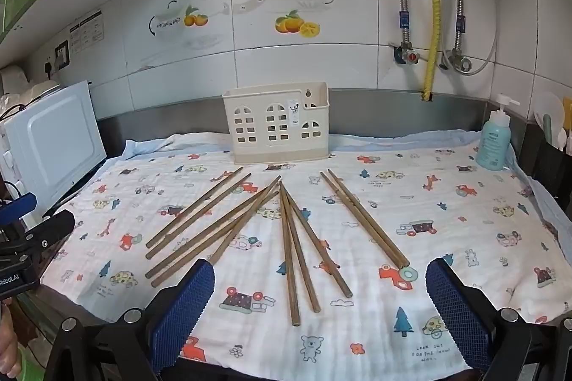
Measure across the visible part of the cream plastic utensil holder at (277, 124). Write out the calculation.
True span ≈ 18.8 cm
Opposite edges: (229, 128), (328, 119)
Apparent span = √((328 - 229)² + (128 - 119)²) = 99 px
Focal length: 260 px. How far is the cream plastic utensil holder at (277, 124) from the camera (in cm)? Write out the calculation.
Distance = focal length × true span / apparent span = 260 × 18.8 / 99 = 49.4 cm
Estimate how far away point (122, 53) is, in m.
0.492
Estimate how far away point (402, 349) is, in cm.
19.3
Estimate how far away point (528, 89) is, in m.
0.410
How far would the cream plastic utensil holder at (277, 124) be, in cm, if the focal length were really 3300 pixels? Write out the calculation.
Distance = focal length × true span / apparent span = 3300 × 18.8 / 99 = 626.7 cm
